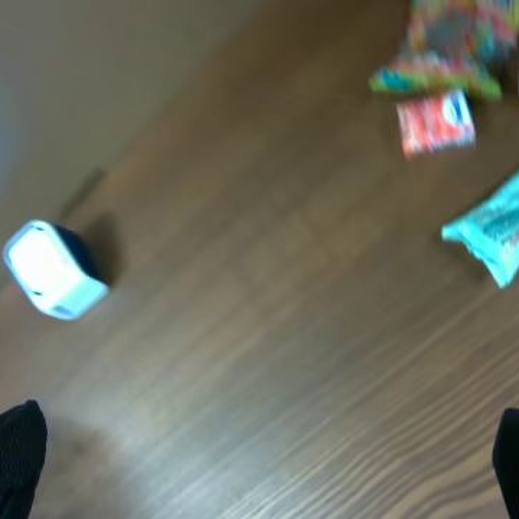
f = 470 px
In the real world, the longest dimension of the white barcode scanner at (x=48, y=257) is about 15cm.
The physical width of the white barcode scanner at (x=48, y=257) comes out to 10cm.
